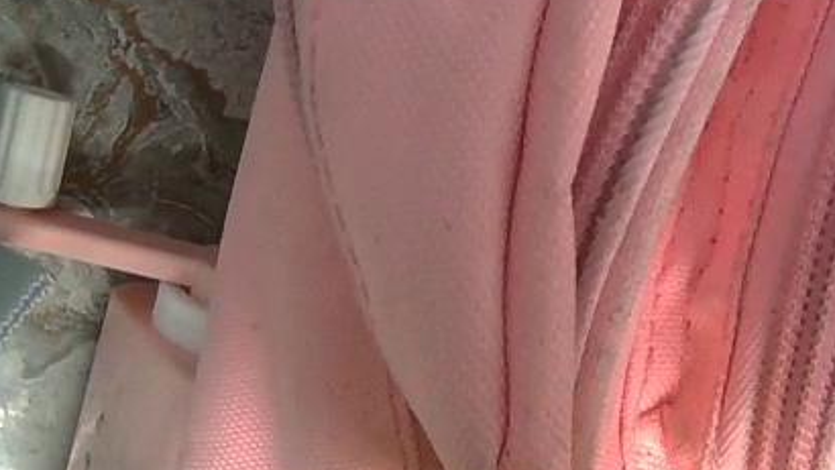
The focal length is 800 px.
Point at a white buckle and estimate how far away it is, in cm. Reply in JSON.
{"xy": [31, 143], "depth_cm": 13.5}
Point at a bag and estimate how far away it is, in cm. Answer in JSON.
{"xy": [459, 184], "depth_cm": 8.2}
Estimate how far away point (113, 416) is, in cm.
14.8
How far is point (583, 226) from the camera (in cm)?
8.8
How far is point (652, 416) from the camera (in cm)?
11.9
